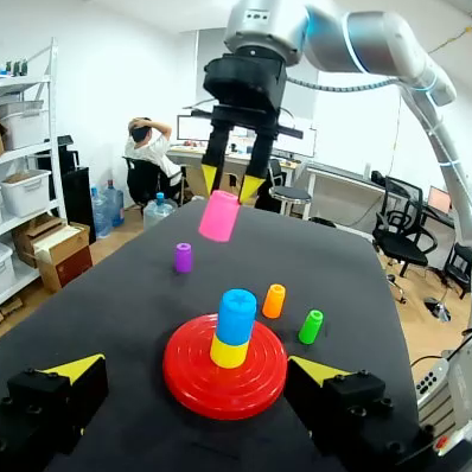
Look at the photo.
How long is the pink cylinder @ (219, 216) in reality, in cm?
6
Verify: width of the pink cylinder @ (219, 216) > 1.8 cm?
yes
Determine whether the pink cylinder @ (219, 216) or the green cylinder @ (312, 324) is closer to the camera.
pink cylinder
